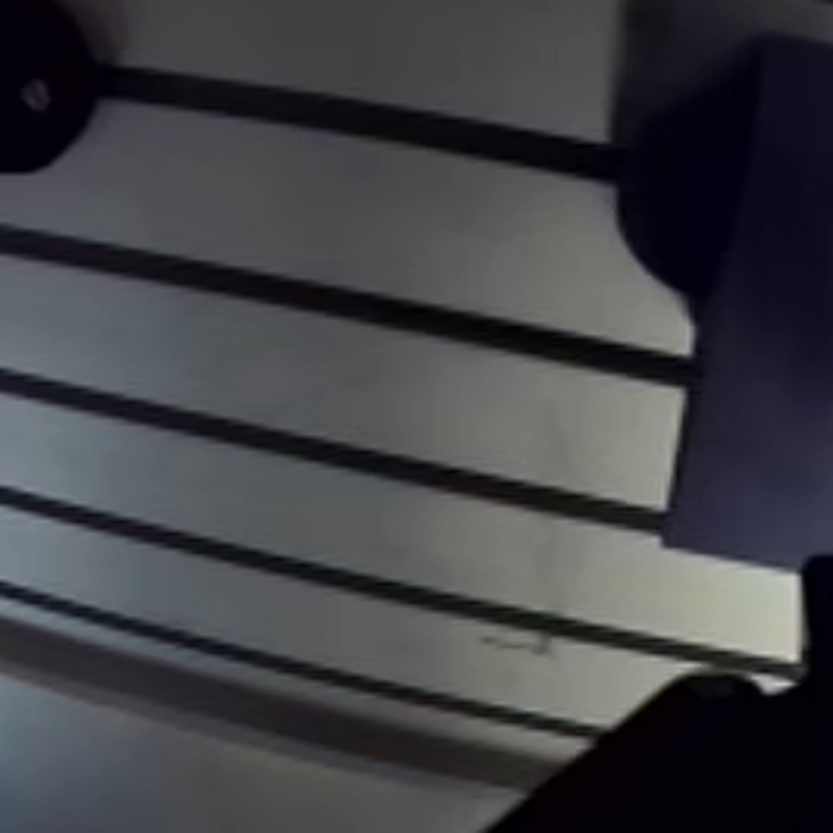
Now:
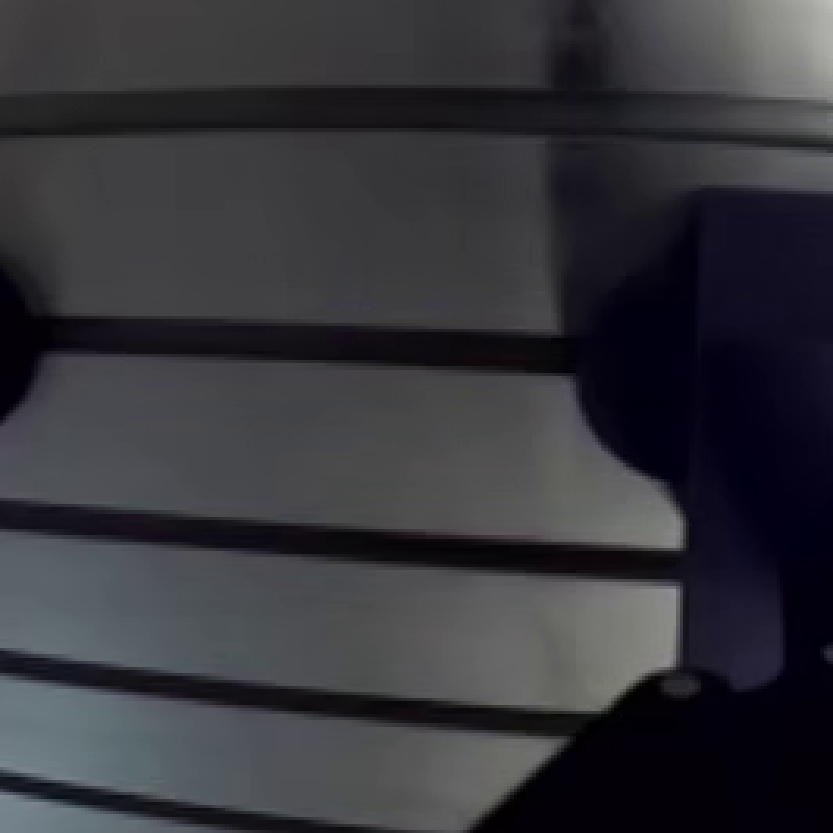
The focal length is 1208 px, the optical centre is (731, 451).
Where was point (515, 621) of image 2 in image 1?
[522, 400]
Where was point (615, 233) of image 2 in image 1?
[677, 61]
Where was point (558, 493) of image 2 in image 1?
[581, 289]
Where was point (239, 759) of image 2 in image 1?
[238, 496]
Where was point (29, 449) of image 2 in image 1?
[76, 188]
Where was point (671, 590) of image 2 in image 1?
[677, 393]
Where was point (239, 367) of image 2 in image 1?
[295, 134]
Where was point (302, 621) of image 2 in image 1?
[319, 375]
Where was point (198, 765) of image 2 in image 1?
[197, 498]
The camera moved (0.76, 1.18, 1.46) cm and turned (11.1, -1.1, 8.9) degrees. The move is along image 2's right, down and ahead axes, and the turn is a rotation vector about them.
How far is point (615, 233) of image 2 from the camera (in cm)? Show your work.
Match in image 1: (677, 61)
Lens distortion: too large to triangulate
Depth by eye: about 22.7 cm
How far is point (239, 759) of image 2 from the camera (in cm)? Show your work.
Match in image 1: (238, 496)
Lens distortion: too large to triangulate
Depth by eye: about 29.8 cm
